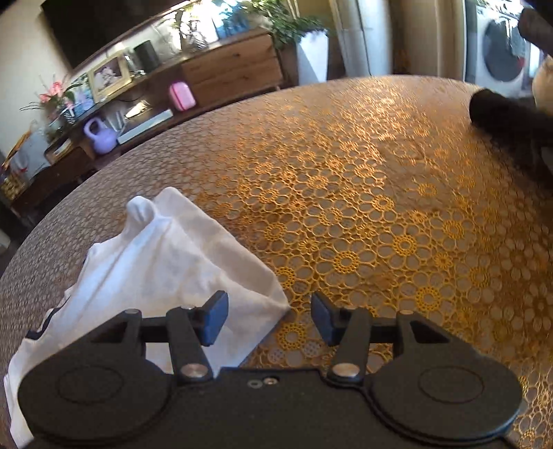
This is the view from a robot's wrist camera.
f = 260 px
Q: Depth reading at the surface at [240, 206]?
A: 24.8 centimeters
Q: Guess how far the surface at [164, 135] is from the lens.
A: 41.7 centimeters
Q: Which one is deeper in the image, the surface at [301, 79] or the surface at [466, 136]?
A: the surface at [301, 79]
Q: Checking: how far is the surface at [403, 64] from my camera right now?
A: 112.1 centimeters
